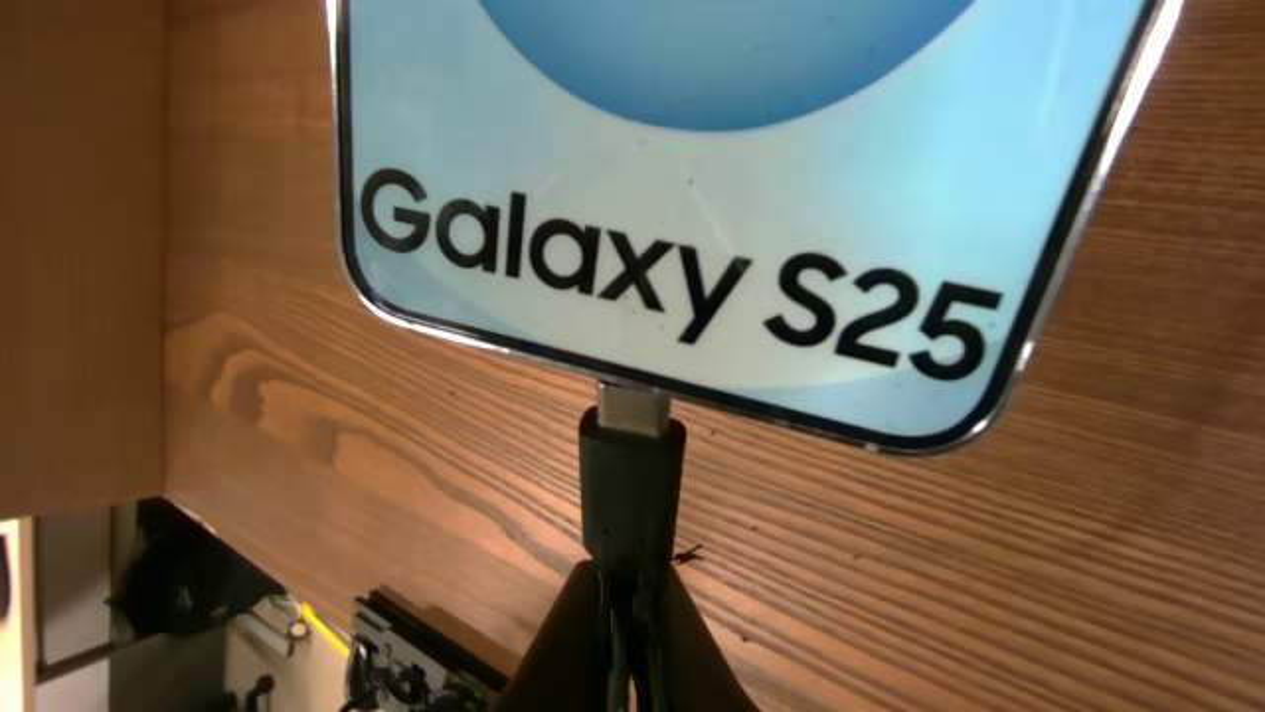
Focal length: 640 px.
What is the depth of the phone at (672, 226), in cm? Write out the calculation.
Physical size ~ 7.1 cm
Edge pixels: (340, 226), (1084, 226)
Size in the image = 1084 - 340 = 744 px
Distance = focal length * physical size / size in the image = 640 * 7.1 / 744 = 6.1 cm
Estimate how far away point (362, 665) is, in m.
0.487
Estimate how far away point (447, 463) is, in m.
0.454
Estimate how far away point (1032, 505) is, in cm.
26.0
